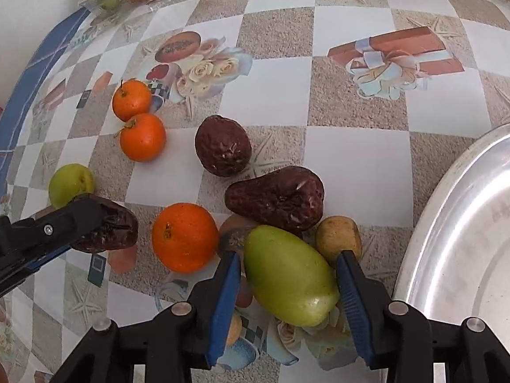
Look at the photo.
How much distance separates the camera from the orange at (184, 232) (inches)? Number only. 5.2
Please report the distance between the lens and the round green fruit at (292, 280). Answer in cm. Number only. 10.7
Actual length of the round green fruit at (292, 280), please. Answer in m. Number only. 0.049
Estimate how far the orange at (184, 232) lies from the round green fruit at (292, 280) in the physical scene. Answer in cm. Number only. 6.2
